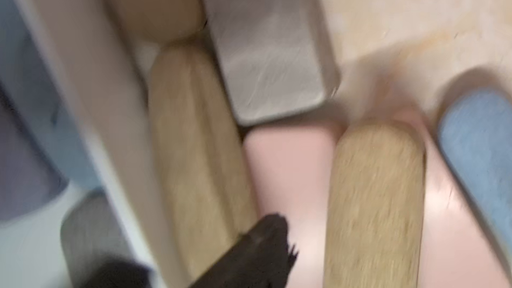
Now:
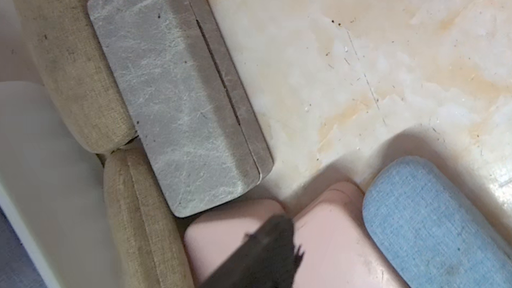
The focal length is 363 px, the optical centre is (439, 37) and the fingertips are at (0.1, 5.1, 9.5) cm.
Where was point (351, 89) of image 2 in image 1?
[432, 21]
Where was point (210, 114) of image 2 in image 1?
[303, 18]
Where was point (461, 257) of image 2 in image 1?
out of view
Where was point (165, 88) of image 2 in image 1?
out of view
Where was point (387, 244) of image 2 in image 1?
[464, 160]
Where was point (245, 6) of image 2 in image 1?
out of view
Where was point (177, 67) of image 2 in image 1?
out of view
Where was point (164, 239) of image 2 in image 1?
[228, 140]
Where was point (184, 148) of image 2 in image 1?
[266, 48]
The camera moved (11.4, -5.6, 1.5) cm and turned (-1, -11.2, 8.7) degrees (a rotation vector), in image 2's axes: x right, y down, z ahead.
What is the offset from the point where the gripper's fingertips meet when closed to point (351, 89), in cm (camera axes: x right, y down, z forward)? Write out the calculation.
In image 1: (432, 21)
Lens distortion: small
Without the rotation = (432, 21) rotated by (1, 11.2, -8.7) degrees = (500, 10)
Shift in x = 500 − 351 = 149 px
Pixels from centre = 500 − 439 = 61 px
Depth = (focal length × move right − pixels from centre × move ahead) / shift = (363 × 11.4 − 61 × 1.5) / 149 = (4138.2 − 91.5) / 149 = 4046.7 / 149 = 27.2 cm
Right of the camera ≈ -6.6 cm
Down from the camera ≈ 3.6 cm
Offset = (right, down, depth) − fingertips = (-6.6, 3.6, 27.2) − (0.1, 5.1, 9.5) = (-6.7, -1.5, 17.7) cm
Between the fingers? no
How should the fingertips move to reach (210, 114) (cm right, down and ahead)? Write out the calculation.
In image 1: (303, 18)
Lens distortion: small
Without the rotation = (303, 18) rotated by (1, 11.2, -8.7) degrees = (377, 27)
Shift in x = 377 − 210 = 167 px
Pixels from centre = 377 − 439 = -62 px
Depth = (focal length × move right − pixels from centre × move ahead) / shift = (363 × 11.4 − (-62) × 1.5) / 167 = (4138.2 − (-93)) / 167 = 4231.2 / 167 = 25.3 cm
Right of the camera ≈ -16.0 cm
Down from the camera ≈ 5.0 cm
Offset = (right, down, depth) − fingertips = (-16.0, 5.0, 25.3) − (0.1, 5.1, 9.5) = (-16.1, -0.1, 15.8) cm
Between the fingers? no
